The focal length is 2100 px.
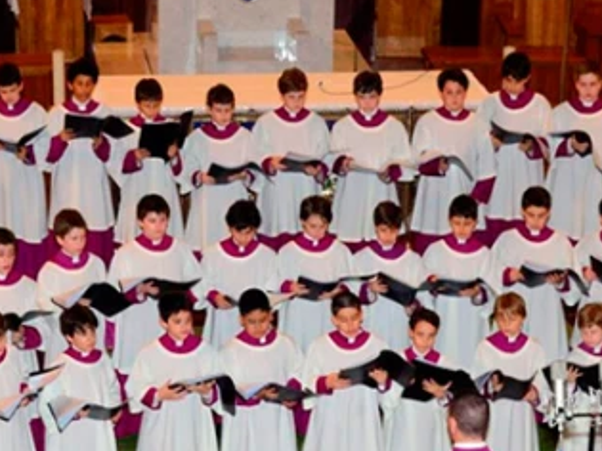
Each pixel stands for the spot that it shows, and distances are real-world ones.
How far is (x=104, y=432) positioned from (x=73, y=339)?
48cm

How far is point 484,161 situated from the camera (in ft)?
40.8

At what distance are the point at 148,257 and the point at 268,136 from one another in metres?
1.56

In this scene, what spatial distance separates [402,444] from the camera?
34.1ft

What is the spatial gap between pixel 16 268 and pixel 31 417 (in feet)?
3.25

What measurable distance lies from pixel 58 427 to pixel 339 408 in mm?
1382

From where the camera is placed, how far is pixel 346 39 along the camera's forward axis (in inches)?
600

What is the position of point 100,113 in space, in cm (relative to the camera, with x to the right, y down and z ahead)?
(-116, -65, 1210)

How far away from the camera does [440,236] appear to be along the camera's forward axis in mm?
12482

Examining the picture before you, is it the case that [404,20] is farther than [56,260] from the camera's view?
Yes

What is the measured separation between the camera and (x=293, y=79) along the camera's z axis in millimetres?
12074

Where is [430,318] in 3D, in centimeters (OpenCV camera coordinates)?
(62, 44, 998)

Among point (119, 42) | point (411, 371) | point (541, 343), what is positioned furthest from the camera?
point (119, 42)

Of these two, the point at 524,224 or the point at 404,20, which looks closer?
the point at 524,224

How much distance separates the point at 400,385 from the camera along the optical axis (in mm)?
10074

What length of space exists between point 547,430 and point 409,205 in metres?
1.87

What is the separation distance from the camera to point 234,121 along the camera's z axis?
40.5ft

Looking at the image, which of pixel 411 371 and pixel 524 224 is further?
pixel 524 224

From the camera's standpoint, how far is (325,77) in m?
13.3

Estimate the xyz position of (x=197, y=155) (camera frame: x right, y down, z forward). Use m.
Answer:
(-0.60, -0.41, 12.19)

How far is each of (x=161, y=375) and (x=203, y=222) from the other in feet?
7.40

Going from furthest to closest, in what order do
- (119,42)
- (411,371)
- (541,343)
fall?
(119,42), (541,343), (411,371)

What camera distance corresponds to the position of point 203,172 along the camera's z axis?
11888 mm
